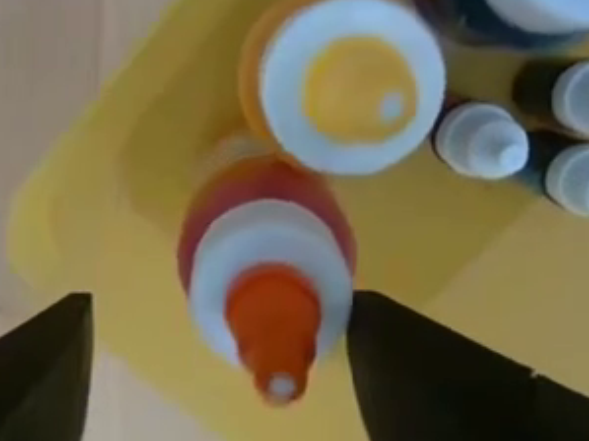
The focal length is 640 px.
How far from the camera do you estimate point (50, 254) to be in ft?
0.660

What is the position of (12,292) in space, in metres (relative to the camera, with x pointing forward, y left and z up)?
(0.204, 0.095, -0.025)

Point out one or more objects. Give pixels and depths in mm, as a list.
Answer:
- orange-capped bottle [266, 274]: 103 mm

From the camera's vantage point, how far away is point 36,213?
19.7 centimetres

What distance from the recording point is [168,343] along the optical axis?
0.699 feet

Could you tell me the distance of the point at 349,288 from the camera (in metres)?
0.107

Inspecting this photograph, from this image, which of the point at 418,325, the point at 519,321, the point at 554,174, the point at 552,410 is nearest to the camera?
the point at 552,410

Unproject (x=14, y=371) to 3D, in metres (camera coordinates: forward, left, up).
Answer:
(0.067, 0.031, -0.017)

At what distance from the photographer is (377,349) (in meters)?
0.096

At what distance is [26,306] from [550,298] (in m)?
0.170

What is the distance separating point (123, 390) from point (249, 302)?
0.137 m

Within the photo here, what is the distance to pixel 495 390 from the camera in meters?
0.074

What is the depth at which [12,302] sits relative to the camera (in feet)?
0.672

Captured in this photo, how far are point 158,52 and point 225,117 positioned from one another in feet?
0.093

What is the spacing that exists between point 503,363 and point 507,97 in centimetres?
13.5

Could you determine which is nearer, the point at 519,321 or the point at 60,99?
the point at 60,99

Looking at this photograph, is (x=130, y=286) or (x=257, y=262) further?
(x=130, y=286)

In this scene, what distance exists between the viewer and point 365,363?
0.102m
